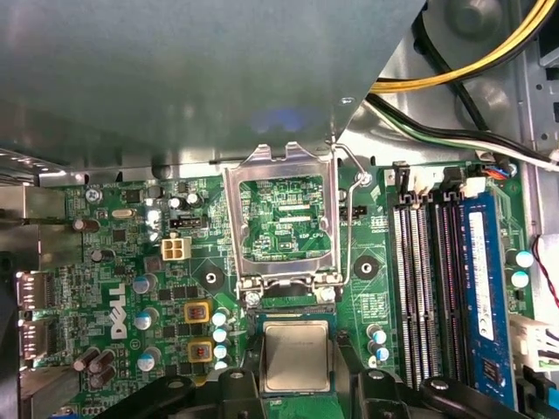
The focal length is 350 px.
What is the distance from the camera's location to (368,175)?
0.554ft

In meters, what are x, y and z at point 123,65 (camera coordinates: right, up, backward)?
(-0.034, 0.032, -0.075)

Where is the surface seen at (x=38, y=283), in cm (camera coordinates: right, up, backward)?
(-11.6, -3.3, -16.4)

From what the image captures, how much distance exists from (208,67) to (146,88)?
0.020 meters

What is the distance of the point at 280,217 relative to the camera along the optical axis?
170 mm

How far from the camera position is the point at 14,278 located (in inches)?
4.50

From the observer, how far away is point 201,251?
6.66 inches

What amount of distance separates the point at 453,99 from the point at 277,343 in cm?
15.5

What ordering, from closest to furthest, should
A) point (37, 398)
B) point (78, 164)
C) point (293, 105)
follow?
point (293, 105) → point (37, 398) → point (78, 164)

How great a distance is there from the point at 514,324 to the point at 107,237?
0.195 meters

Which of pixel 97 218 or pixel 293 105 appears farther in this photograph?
pixel 97 218

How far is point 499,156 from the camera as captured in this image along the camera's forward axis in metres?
0.166

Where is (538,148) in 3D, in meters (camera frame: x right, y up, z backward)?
(0.134, 0.034, -0.177)

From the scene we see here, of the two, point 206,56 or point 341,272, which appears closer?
point 206,56

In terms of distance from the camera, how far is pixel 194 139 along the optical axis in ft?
0.442

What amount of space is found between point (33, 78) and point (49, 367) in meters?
0.144

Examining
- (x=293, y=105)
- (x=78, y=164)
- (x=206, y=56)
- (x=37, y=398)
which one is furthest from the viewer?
(x=78, y=164)

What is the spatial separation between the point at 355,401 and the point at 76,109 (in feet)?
0.390

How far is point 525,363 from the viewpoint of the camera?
14.9cm

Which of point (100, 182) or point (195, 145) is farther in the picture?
point (100, 182)

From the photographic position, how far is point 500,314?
13.7 centimetres

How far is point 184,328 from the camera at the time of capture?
0.166 meters

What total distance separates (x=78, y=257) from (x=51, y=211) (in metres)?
0.025
